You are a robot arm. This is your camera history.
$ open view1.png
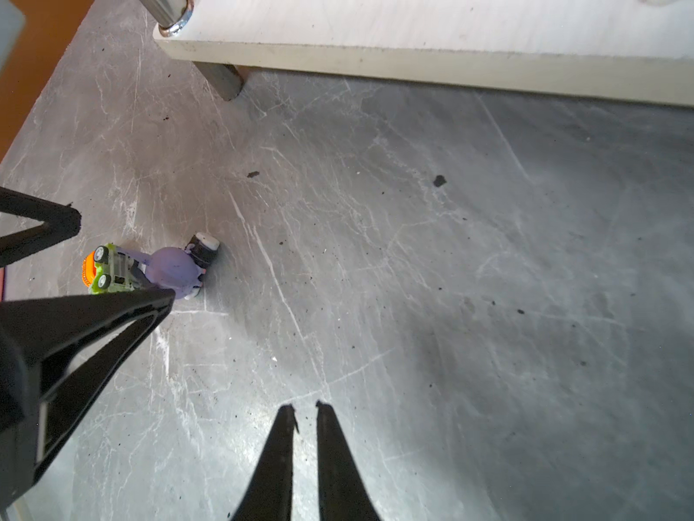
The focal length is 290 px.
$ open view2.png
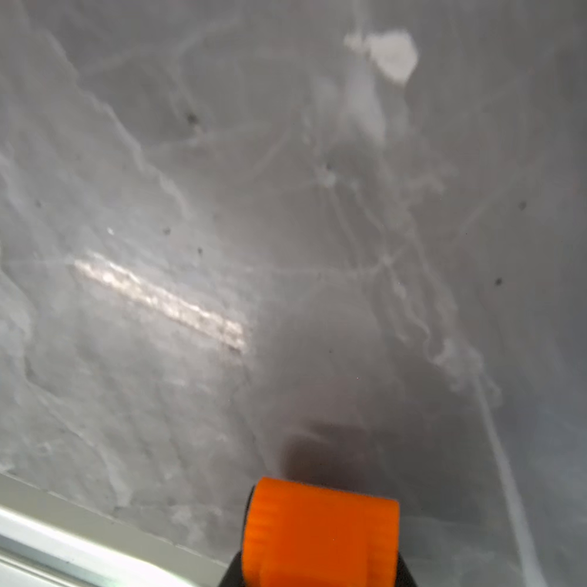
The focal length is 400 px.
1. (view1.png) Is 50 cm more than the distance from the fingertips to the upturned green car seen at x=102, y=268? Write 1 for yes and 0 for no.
1
